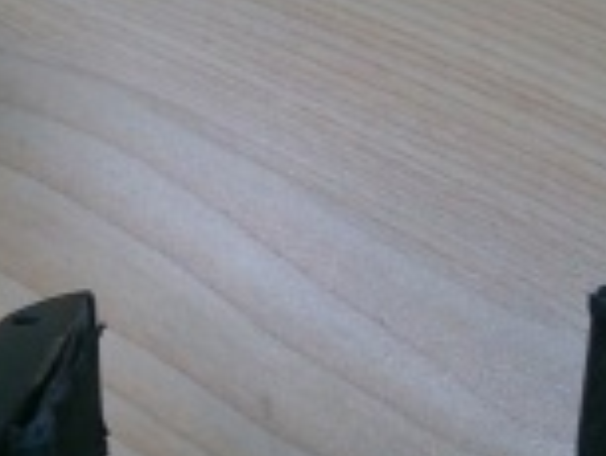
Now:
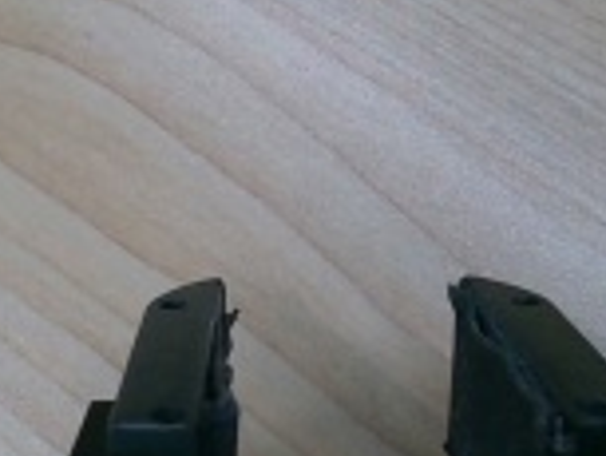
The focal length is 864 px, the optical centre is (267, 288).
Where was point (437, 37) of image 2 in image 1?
[305, 128]
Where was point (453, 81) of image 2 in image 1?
[319, 159]
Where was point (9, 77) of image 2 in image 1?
out of view
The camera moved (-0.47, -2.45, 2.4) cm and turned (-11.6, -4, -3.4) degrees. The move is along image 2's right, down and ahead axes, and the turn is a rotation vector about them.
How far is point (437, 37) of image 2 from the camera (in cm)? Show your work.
Match in image 1: (305, 128)
Lens distortion: small
Corrected for the turn = (305, 128) rotated by (11.6, 4, 3.4) degrees = (386, -60)
Disparity in y = -60 - 37 = -97 px
Pixels from centre = -60 - 288 = -348 px
Depth = (focal length * move down - pixels from centre * move ahead) / disparity = (864 * (-2.45) - (-348) * 2.4) / (-97) = (-2116.8 - (-835.2)) / (-97) = -1281.6 / (-97) = 13.2 cm
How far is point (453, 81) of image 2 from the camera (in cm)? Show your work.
Match in image 1: (319, 159)
Lens distortion: small
Corrected for the turn = (319, 159) rotated by (11.6, 4, 3.4) degrees = (398, -24)
Disparity in y = -24 - 81 = -105 px
Pixels from centre = -24 - 288 = -312 px
Depth = (focal length * move down - pixels from centre * move ahead) / disparity = (864 * (-2.45) - (-312) * 2.4) / (-105) = (-2116.8 - (-748.8)) / (-105) = -1368 / (-105) = 13.0 cm
